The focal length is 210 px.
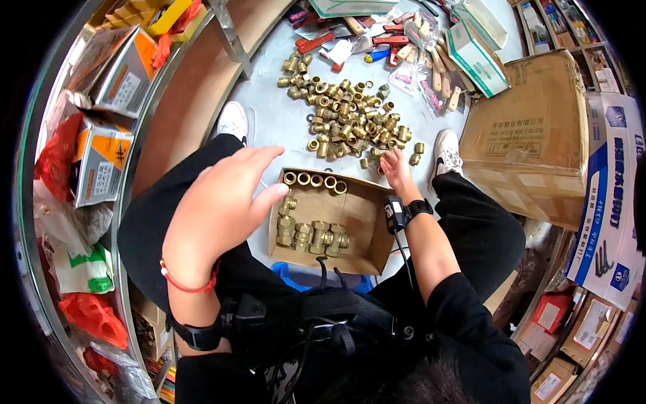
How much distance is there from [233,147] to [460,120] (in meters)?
0.751

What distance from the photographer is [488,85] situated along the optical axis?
43.6 centimetres

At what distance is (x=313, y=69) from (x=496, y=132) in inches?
23.30

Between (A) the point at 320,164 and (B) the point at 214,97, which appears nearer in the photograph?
(B) the point at 214,97

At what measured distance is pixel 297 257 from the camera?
541 mm

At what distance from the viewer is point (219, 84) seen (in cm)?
40.9

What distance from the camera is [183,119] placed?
0.411 m

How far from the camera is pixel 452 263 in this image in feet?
0.843

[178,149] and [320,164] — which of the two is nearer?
[178,149]

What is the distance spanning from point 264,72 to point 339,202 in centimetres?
44.9

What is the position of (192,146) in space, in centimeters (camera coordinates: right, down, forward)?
(-31.2, -13.2, 41.7)

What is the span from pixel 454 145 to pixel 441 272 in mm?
489

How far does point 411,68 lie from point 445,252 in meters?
0.593

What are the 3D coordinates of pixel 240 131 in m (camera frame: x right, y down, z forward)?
(-0.211, -0.180, 0.484)

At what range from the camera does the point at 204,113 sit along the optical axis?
415 millimetres

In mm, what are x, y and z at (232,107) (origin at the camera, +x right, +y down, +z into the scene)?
(-245, -254, 487)

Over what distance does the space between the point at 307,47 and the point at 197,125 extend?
375 millimetres

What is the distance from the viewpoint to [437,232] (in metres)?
0.299

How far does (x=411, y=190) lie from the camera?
0.416 meters

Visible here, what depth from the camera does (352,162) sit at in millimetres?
586
